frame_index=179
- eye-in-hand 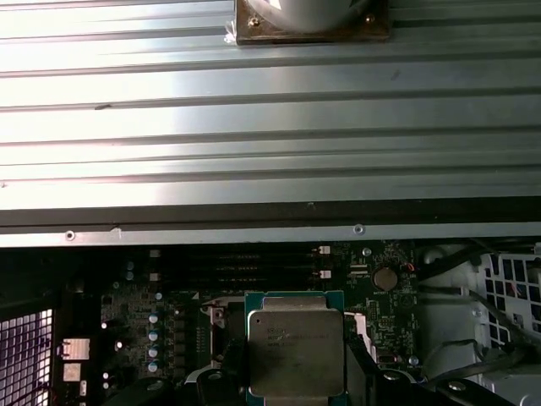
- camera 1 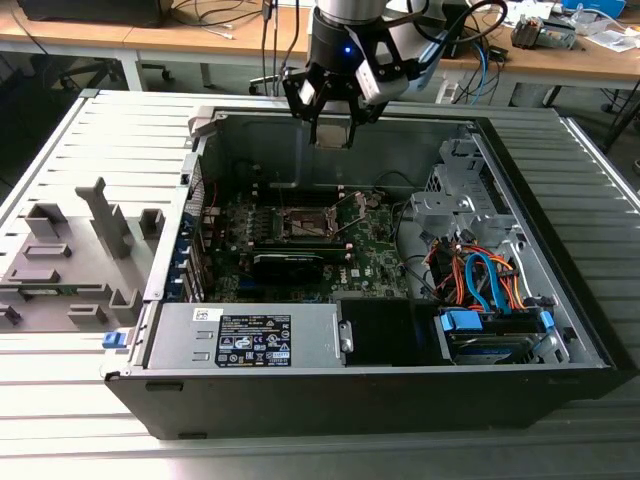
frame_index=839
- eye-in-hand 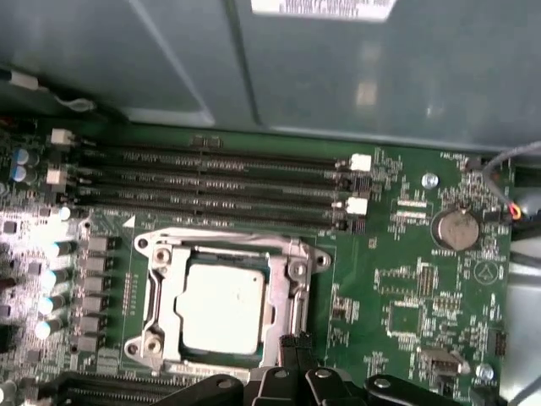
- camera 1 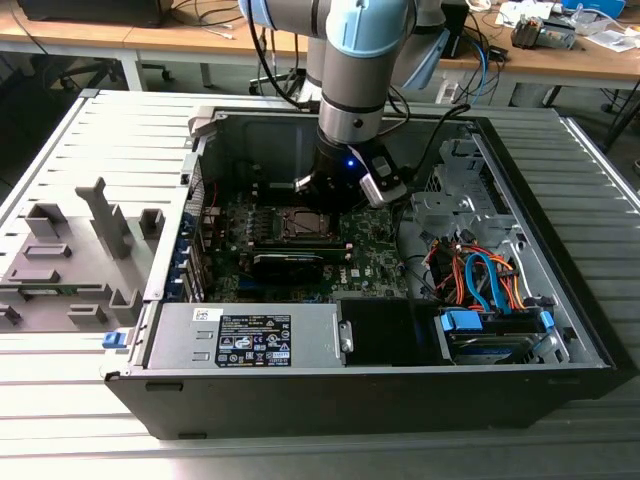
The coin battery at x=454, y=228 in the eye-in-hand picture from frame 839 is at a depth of 16.6 centimetres.
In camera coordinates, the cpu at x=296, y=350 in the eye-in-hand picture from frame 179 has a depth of 14.6 centimetres.
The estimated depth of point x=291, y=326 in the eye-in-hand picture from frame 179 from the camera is 14.7 centimetres.
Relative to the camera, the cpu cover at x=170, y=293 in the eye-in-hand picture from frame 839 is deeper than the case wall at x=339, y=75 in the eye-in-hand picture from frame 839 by 6.5 centimetres.
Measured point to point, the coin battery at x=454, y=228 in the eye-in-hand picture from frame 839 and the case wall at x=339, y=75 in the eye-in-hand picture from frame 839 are 10.6 centimetres apart.
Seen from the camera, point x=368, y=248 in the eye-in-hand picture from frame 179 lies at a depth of 30.1 centimetres.
